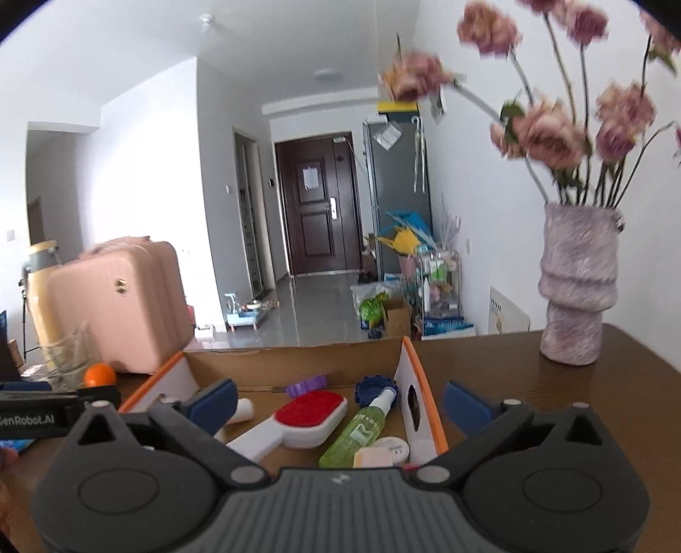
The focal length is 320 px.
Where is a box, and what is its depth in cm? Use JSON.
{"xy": [396, 308], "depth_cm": 241.7}
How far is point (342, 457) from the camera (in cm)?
26.4
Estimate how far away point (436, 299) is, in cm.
196.3
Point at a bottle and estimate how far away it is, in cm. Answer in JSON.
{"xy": [362, 431], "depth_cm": 29.6}
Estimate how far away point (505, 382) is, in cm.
39.4
